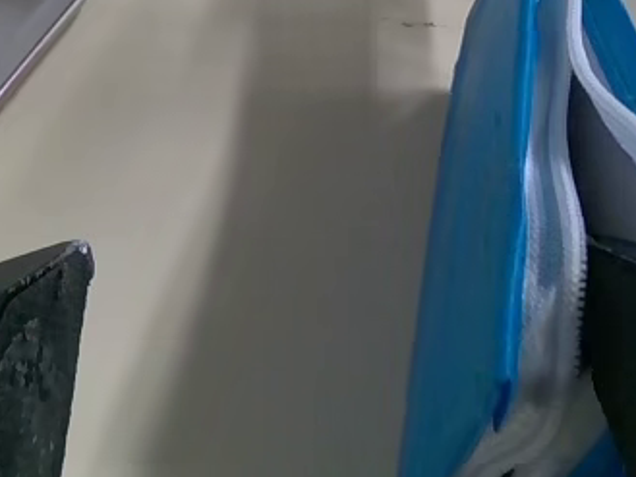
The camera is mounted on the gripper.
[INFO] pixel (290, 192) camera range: 0.210 m
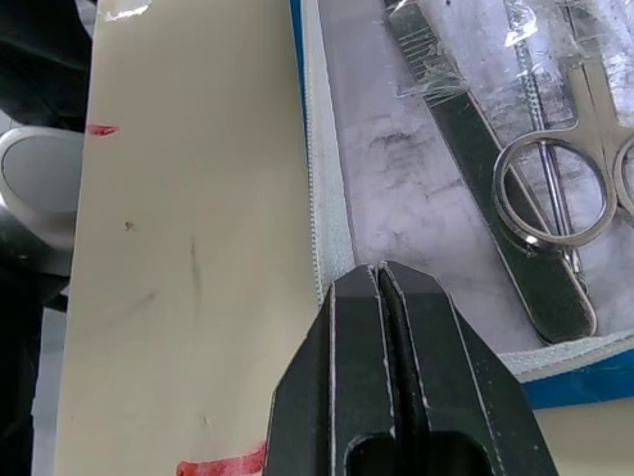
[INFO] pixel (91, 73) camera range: 0.166 m
